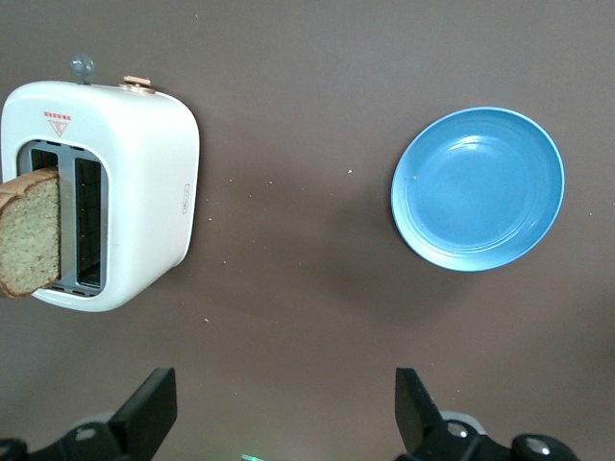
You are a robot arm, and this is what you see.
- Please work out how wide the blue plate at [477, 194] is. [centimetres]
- 20 centimetres.
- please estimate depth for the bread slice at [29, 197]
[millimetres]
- 315 millimetres.
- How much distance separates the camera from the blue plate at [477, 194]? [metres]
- 0.46 metres.
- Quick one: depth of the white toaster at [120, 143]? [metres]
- 0.33 metres.
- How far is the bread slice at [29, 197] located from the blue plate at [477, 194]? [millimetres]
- 469 millimetres.
